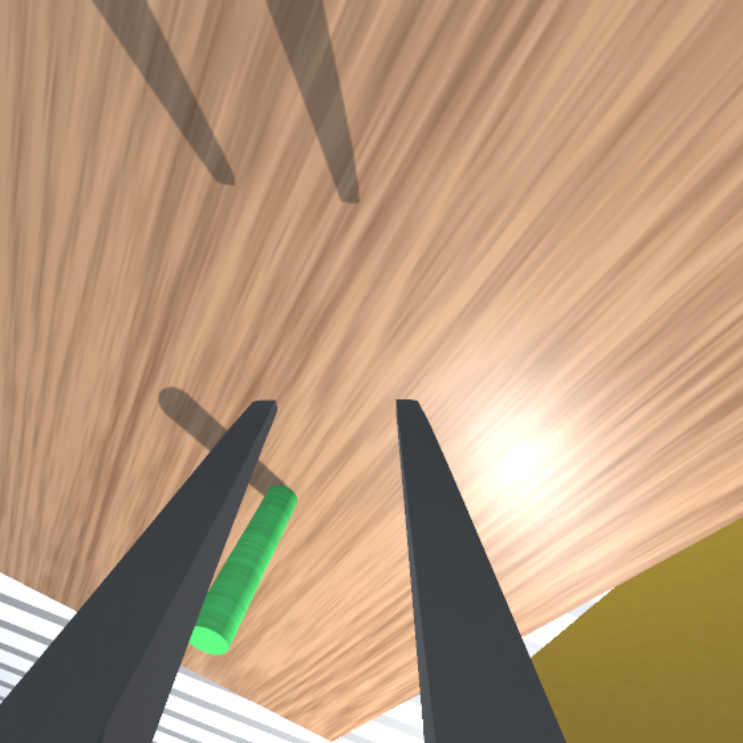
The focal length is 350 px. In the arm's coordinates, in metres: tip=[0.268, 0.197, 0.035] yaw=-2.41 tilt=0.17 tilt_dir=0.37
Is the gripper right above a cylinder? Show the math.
Cylinder: at (243, 573)
Spot straight below the gripper: (370, 336)
Error right in the image: about -0.052 m
Error up in the image: about -0.100 m
Image right, in the arm's axes = (cos(yaw), sin(yaw)) = (cos(-2.41), sin(-2.41)) = (-0.744, -0.668)
Image up, in the arm's axes = (-sin(yaw), cos(yaw)) = (0.668, -0.744)
Move = error right * image right + error up * image up = -0.052 * (-0.744, -0.668) + (-0.100) * (0.668, -0.744) = (-0.028, 0.109) m
New position = tip + move = (0.268, 0.197) + (-0.028, 0.109) = (0.240, 0.306) m
Length of the move = sqrt((-0.028)^2 + 0.109^2) = 0.113 m
Lined up (within 0.02 m)? 0.113 >= 0.02, so no
